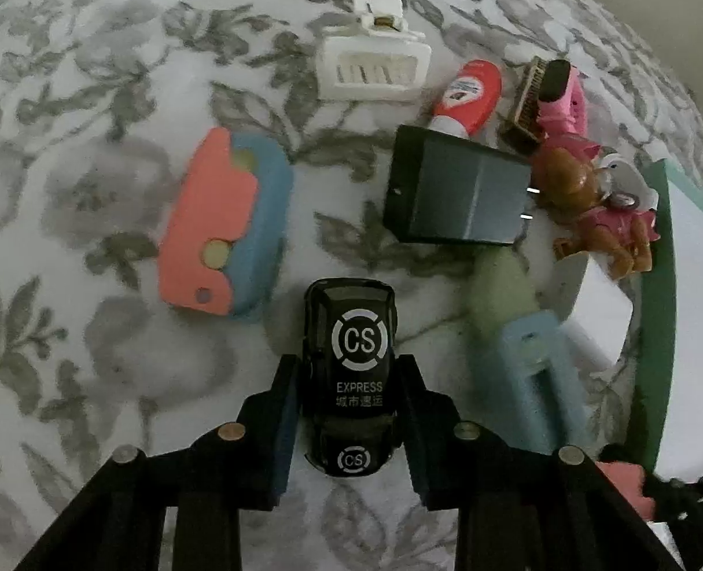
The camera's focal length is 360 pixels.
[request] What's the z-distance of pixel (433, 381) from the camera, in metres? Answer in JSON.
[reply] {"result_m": 0.141}
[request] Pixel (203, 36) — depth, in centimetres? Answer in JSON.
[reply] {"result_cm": 15.2}
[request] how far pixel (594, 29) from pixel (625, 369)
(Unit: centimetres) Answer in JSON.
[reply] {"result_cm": 33.4}
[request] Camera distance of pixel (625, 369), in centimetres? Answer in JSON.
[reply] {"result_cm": 16.1}
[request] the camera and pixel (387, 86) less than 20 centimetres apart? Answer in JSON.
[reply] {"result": true}
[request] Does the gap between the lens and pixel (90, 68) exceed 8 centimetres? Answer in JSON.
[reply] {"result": true}
